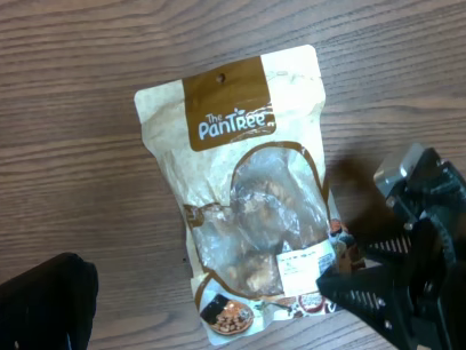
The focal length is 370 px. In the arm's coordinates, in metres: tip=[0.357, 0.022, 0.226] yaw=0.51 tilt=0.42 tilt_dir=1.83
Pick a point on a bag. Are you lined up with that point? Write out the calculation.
Bag: at (242, 190)
Going straight down, the gripper lands at: (238, 174)
Error right in the picture ≈ 0.004 m
Error up in the picture ≈ -0.014 m
Picture right, in the arm's axes = (cos(yaw), sin(yaw)) = (cos(0.51), sin(0.51)) = (0.873, 0.488)
Picture up, in the arm's axes = (-sin(yaw), cos(yaw)) = (-0.488, 0.873)
Move = error right * picture right + error up * picture up = 0.004 * (0.873, 0.488) + (-0.014) * (-0.488, 0.873) = (0.010, -0.010) m
New position = tip + move = (0.357, 0.022) + (0.010, -0.010) = (0.367, 0.012) m
Length of the move = sqrt(0.010^2 + (-0.010)^2) = 0.014 m
Lined up (within 0.02 m)? 0.014 < 0.02, so yes
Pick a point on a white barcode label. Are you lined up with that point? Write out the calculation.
White barcode label: at (299, 268)
Going straight down, the gripper lands at: (238, 174)
Error right in the picture ≈ 0.051 m
Error up in the picture ≈ -0.075 m
Picture right, in the arm's axes = (cos(yaw), sin(yaw)) = (cos(0.51), sin(0.51)) = (0.873, 0.488)
Picture up, in the arm's axes = (-sin(yaw), cos(yaw)) = (-0.488, 0.873)
Move = error right * picture right + error up * picture up = 0.051 * (0.873, 0.488) + (-0.075) * (-0.488, 0.873) = (0.081, -0.041) m
New position = tip + move = (0.357, 0.022) + (0.081, -0.041) = (0.438, -0.019) m
Length of the move = sqrt(0.081^2 + (-0.041)^2) = 0.091 m
Lined up (within 0.02 m)? 0.091 >= 0.02, so no
